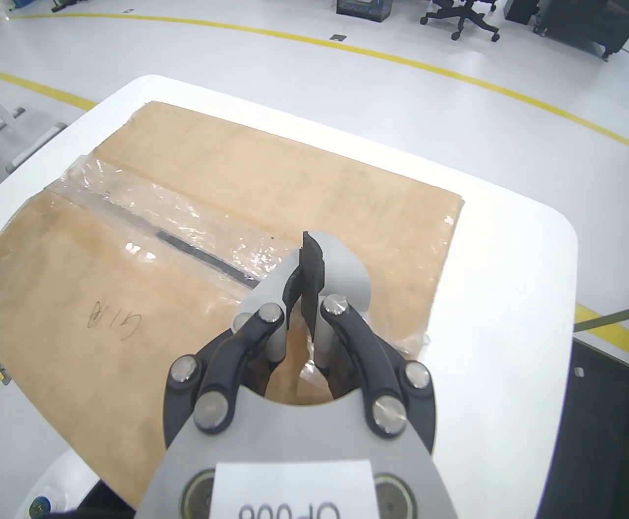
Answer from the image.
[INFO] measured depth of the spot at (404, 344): 121 millimeters
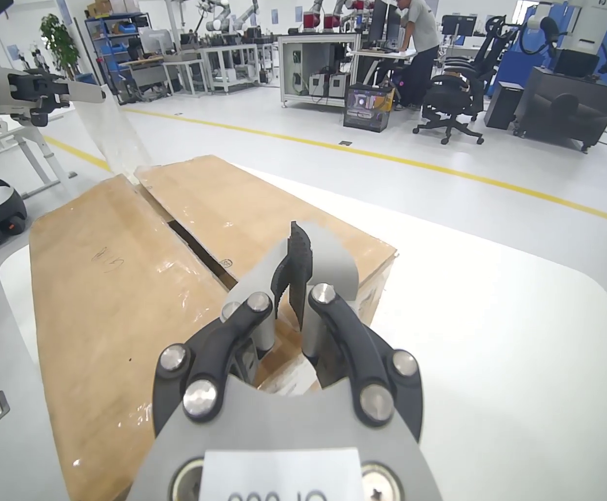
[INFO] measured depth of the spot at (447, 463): 223 millimeters
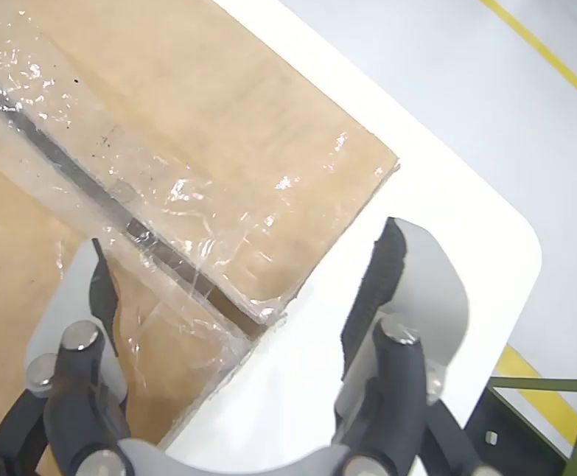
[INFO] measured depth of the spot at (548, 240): 1376 millimeters
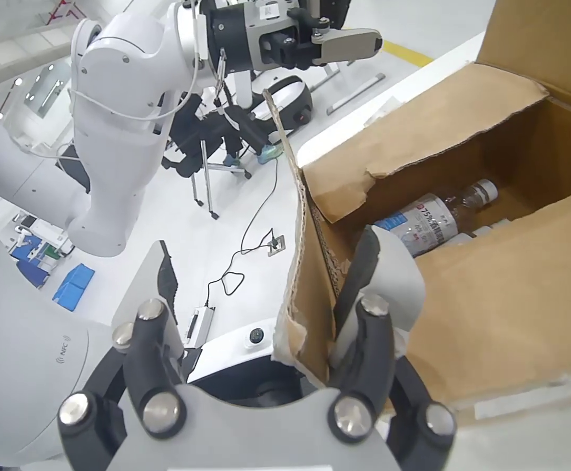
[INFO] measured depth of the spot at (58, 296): 2845 millimeters
